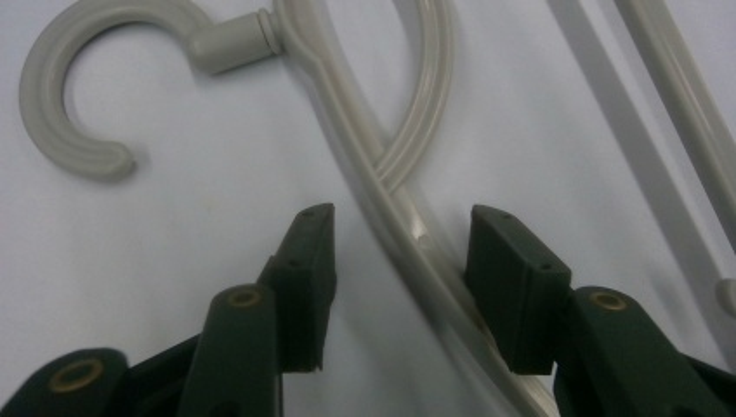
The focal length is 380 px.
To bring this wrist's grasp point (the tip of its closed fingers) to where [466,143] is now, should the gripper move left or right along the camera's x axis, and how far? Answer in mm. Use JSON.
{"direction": "right", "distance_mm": 22}

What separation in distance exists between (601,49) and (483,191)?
0.065 m

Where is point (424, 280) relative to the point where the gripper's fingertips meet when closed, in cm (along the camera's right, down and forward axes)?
(0.8, 1.4, -0.4)

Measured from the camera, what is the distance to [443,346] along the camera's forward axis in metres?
0.104

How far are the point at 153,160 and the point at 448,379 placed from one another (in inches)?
4.26

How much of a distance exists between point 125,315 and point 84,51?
87mm

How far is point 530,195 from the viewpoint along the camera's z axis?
11.4cm

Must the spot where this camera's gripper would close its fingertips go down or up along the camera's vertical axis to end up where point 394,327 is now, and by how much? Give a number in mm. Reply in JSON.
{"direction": "down", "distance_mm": 27}

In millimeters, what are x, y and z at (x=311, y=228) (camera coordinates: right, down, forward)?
(-12, 4, 81)

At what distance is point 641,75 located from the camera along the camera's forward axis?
12.2 cm

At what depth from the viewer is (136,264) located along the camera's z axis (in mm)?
109

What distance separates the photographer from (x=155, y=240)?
0.111 meters

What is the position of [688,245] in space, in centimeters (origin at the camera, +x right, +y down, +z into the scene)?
(9.4, 1.1, 11.0)

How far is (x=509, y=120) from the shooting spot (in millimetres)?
119

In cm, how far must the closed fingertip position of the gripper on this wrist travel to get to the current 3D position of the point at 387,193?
1.1

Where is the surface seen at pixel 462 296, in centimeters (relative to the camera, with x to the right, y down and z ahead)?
(2.7, 2.5, 10.6)

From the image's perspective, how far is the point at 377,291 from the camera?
0.108 metres

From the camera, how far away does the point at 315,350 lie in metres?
0.070

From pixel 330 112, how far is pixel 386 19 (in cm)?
3.8

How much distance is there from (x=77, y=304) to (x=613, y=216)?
0.158 metres

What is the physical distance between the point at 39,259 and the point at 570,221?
15.7cm

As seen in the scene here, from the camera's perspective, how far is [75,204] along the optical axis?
11.3 cm
